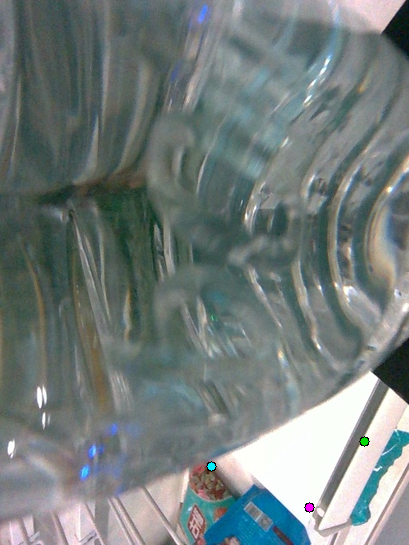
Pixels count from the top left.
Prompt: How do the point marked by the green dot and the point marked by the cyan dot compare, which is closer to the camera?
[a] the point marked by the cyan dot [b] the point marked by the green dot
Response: [b]

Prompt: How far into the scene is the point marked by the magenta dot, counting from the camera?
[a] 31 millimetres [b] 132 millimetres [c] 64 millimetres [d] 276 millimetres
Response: [d]

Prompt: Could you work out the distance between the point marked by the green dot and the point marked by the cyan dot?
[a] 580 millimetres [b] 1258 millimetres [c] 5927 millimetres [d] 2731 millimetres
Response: [a]

